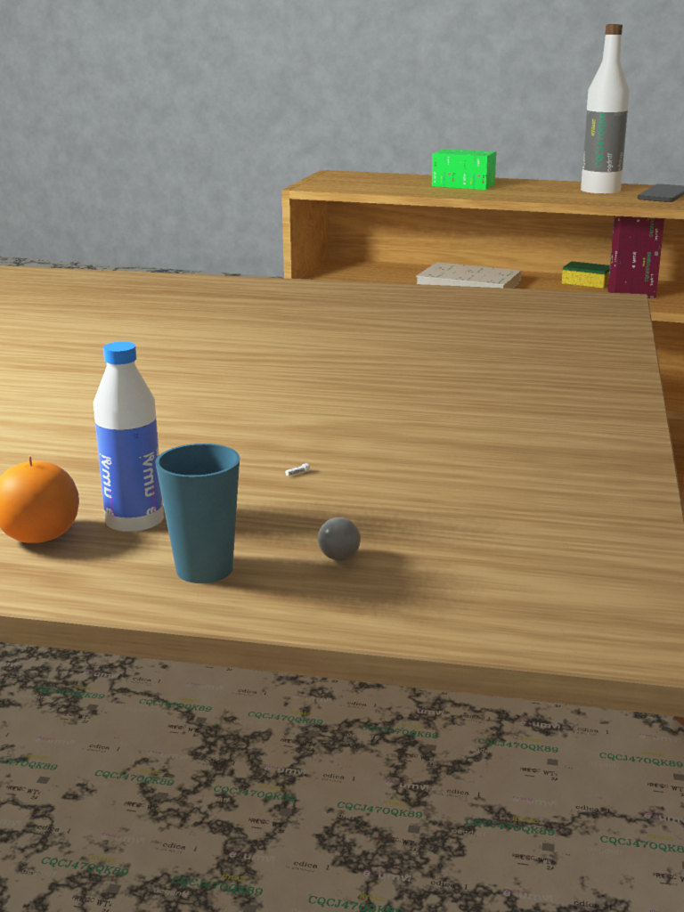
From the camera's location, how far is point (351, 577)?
3.388 ft

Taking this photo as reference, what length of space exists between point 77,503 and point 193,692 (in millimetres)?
1002

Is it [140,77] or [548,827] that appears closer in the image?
[548,827]

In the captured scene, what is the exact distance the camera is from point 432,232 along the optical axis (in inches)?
95.91

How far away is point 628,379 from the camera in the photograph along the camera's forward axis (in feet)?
4.975

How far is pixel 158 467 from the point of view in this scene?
3.248ft

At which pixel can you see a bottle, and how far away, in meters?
(127, 443), 1.083 meters

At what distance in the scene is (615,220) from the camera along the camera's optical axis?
2.168m

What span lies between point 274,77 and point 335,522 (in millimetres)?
3692

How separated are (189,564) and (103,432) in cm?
16.4

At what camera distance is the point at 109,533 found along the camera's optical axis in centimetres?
111.5

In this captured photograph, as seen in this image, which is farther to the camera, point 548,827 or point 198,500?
point 548,827

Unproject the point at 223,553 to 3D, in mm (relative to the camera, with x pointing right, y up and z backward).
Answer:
(-105, -87, -1020)

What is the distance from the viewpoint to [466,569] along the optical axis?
1045mm

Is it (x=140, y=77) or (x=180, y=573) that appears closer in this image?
(x=180, y=573)

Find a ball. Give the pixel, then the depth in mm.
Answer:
(338,539), 1039 mm

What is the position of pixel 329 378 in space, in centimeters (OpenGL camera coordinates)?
(-1.6, 10.4, -153.1)

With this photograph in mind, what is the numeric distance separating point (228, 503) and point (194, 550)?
5.2 centimetres

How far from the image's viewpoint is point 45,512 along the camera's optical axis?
41.74 inches
